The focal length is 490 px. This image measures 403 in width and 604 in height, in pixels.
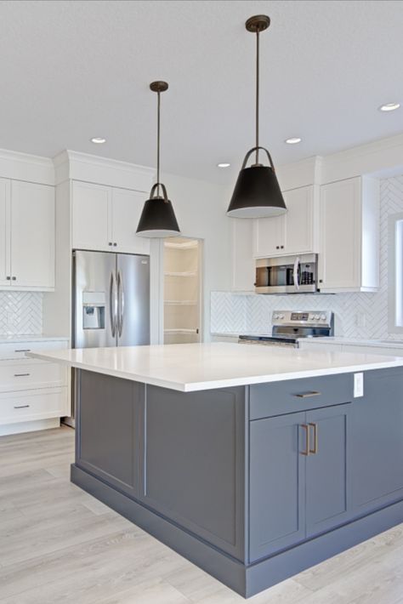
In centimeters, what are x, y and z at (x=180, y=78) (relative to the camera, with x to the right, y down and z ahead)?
(-13, -144, 315)

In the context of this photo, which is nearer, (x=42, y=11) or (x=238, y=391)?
(x=238, y=391)

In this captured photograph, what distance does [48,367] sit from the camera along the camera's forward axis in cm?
470

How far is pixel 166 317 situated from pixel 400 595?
469 cm

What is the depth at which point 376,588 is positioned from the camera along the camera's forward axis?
204 cm

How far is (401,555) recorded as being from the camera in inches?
90.9

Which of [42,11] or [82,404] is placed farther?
[82,404]

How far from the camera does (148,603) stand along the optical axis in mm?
1934

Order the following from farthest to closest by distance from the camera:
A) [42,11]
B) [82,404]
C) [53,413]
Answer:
1. [53,413]
2. [82,404]
3. [42,11]

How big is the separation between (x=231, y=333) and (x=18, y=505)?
3584 millimetres

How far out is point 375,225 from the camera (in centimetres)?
473

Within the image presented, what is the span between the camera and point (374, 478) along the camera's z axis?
102 inches

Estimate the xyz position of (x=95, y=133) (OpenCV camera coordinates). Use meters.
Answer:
(-0.90, -1.43, 4.12)

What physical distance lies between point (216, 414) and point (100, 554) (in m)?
0.90

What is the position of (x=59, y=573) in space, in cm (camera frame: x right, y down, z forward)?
(-63, 120, 215)

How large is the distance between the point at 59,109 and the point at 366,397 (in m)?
2.94

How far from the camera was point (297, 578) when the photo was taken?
6.92ft

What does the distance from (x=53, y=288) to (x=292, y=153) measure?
274 centimetres

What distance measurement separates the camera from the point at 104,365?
2367 millimetres

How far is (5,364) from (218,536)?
2991 mm

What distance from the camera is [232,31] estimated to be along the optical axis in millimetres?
2627

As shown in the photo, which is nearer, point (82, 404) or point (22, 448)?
point (82, 404)

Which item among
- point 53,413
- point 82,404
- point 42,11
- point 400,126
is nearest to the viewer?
point 42,11
